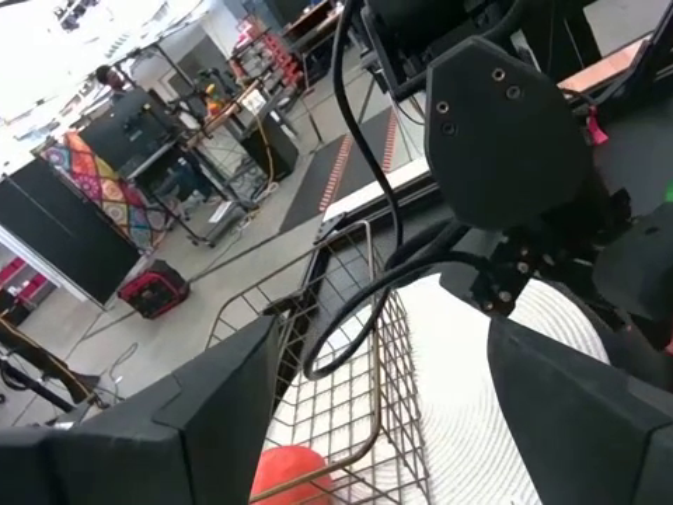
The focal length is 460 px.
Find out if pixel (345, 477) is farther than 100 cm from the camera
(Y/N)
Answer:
N
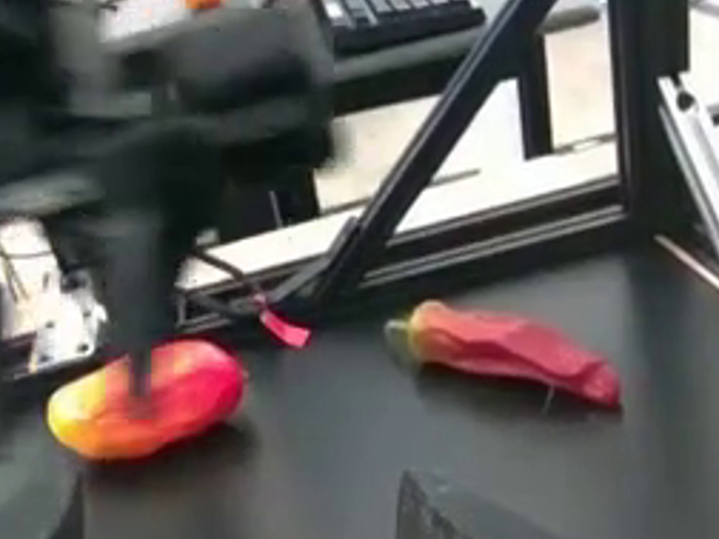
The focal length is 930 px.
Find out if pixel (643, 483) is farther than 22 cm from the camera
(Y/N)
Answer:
Y
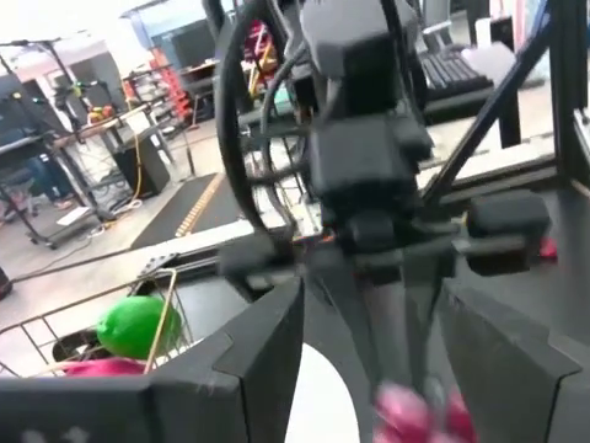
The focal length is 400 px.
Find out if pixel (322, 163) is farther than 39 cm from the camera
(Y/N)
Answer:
N
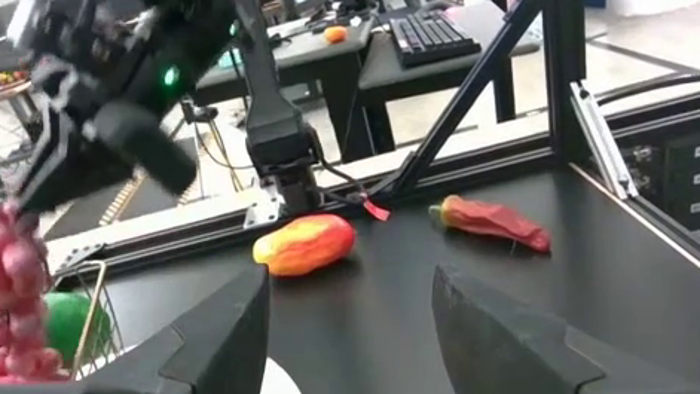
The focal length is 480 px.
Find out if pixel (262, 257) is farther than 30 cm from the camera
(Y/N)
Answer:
Y
